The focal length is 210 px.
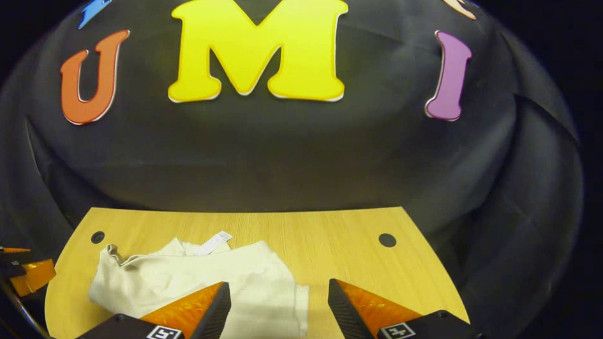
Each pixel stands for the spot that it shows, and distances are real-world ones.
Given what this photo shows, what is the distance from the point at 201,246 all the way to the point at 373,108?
552 mm

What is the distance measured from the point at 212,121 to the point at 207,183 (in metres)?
0.187

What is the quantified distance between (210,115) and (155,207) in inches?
14.28

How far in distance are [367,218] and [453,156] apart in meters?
0.395

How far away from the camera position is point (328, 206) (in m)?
0.600

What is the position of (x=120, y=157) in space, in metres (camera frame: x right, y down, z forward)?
(-0.465, -0.055, 0.379)

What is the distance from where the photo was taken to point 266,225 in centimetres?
53.5

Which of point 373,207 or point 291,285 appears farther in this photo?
point 373,207

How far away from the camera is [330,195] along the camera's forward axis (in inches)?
22.55

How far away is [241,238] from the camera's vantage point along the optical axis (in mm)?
474

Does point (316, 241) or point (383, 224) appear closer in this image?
point (316, 241)

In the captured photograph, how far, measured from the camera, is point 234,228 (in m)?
0.503

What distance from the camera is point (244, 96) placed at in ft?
1.259

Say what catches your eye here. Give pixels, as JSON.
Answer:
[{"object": "garment", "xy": [201, 284]}]

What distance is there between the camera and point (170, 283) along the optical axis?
29.6 centimetres

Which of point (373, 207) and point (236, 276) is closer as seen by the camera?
point (236, 276)

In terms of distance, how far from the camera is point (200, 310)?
79 millimetres

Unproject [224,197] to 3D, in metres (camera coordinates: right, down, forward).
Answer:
(-0.208, 0.084, 0.518)
